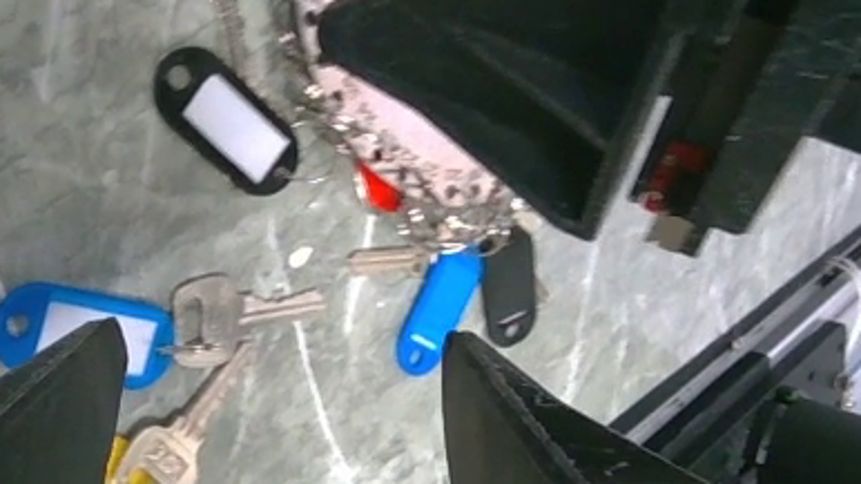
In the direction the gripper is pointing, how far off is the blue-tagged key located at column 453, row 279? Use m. 0.095 m
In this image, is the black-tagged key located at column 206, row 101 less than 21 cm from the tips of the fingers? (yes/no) Yes
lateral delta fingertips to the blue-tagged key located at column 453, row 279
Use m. 0.051 m to the right
